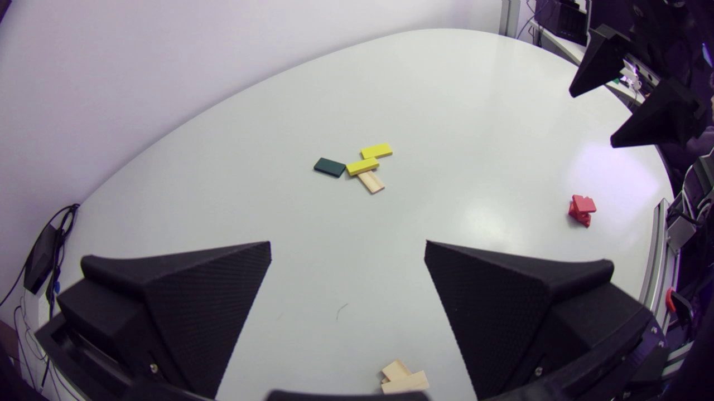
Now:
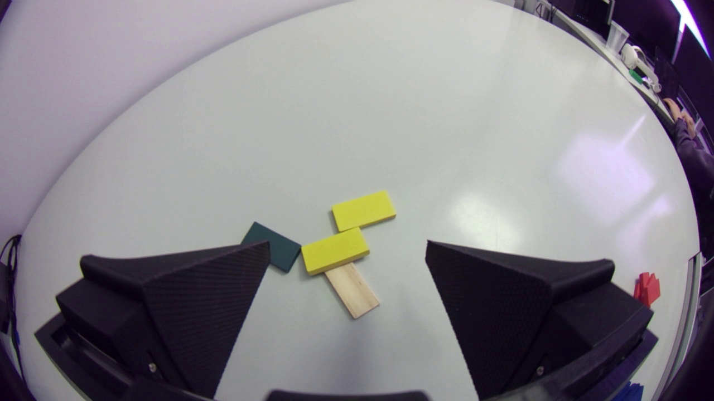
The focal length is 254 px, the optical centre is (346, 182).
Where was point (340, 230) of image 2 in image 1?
[364, 158]
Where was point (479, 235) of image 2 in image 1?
[437, 162]
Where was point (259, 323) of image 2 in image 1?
[322, 201]
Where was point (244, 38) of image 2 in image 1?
[294, 67]
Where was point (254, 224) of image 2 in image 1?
[321, 158]
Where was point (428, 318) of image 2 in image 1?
[410, 195]
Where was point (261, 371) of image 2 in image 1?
[322, 224]
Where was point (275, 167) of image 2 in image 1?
[329, 136]
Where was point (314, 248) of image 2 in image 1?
[351, 165]
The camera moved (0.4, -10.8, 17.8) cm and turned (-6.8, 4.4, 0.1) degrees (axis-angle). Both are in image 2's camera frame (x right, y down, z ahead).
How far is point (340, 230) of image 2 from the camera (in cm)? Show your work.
In image 1: (364, 158)
Lens distortion: small
With the camera's turn undone = (364, 158) rotated by (6.8, -4.4, -0.1) degrees = (345, 127)
Parallax in y = 127 − 230 = -103 px
Pixels from centre = 127 − 182 = -55 px
Depth = (focal length × move down − pixels from centre × move ahead) / parallax = (254 × (-10.8) − (-55) × 17.8) / (-103) = (-2743.2 − (-979)) / (-103) = -1764.2 / (-103) = 17.1 cm
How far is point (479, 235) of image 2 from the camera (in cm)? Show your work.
In image 1: (437, 162)
Lens distortion: too large to triangulate
Depth by eye ≈ 16.6 cm
